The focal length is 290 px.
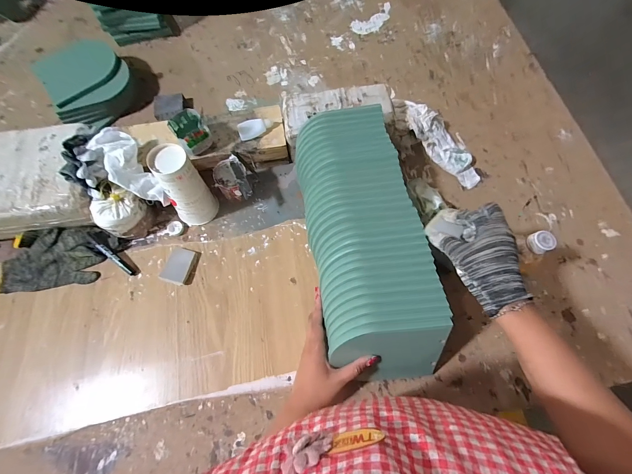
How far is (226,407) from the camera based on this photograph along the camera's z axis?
0.479 meters

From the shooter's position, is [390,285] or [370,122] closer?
[390,285]

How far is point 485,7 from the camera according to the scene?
2.766 feet

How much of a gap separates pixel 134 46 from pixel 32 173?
1.508 ft

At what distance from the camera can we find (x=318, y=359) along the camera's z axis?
43.7cm

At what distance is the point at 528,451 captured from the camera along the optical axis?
0.181 m

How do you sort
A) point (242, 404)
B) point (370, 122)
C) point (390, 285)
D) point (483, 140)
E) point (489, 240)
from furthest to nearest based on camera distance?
point (483, 140) → point (370, 122) → point (242, 404) → point (390, 285) → point (489, 240)

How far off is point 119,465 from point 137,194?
43.9cm

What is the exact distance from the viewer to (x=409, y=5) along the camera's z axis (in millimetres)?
838

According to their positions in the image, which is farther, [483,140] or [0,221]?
[483,140]

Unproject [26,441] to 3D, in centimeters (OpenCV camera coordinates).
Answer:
(-47.4, 33.5, 47.5)

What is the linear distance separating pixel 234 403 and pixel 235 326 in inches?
4.88

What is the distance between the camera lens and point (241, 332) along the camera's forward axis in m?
0.527

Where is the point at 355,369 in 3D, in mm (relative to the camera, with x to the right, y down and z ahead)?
(59, 195, 427)

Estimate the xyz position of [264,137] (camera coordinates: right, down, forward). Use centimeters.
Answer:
(-10.9, -20.8, 60.8)

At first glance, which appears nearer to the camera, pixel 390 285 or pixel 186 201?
pixel 390 285

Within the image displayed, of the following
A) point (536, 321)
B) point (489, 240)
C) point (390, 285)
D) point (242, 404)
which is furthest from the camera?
point (242, 404)

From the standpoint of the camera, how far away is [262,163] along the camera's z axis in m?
0.657

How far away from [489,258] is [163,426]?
1.795ft

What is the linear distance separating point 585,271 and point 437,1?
825 millimetres

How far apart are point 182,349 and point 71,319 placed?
0.236 m

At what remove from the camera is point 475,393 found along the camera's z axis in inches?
19.21

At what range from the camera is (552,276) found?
56.4cm
